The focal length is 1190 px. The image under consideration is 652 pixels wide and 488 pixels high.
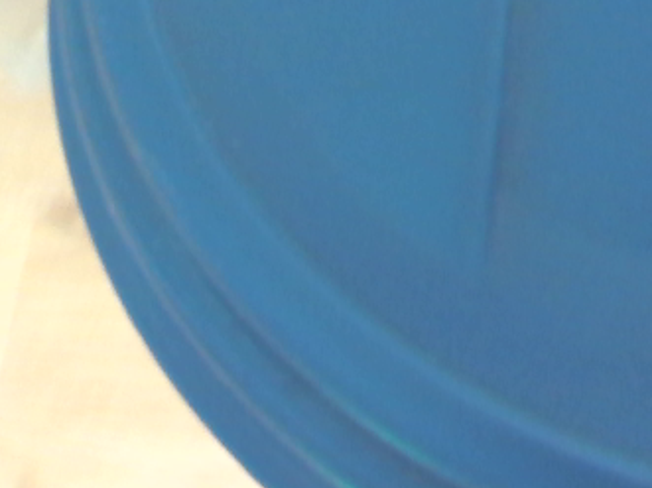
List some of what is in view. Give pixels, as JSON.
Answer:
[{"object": "dark blue lid", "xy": [532, 119]}]

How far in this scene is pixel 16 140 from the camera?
1.273 ft

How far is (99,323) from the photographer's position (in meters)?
0.38

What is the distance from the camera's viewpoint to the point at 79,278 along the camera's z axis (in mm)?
384

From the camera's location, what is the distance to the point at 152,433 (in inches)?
14.97

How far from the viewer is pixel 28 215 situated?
38.6cm

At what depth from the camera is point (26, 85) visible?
1.279 feet
